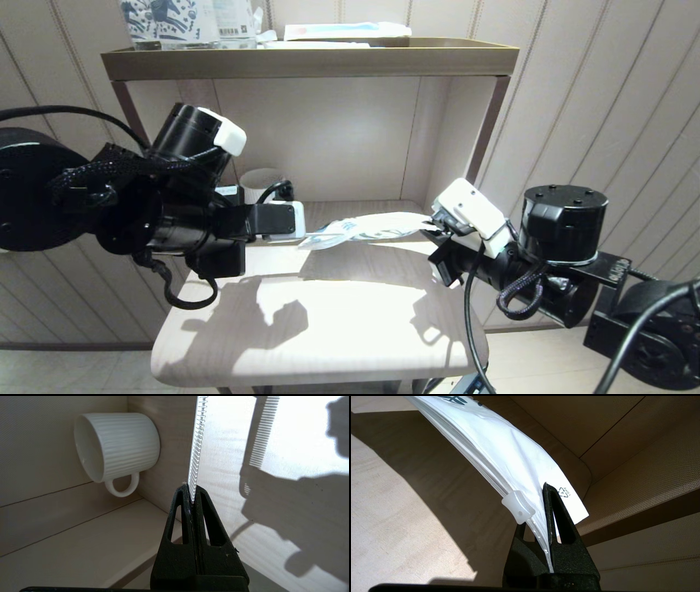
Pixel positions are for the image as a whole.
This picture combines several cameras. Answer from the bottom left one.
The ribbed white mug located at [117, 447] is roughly 12.2 centimeters across.
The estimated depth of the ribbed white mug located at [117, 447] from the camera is 22.6 centimeters.
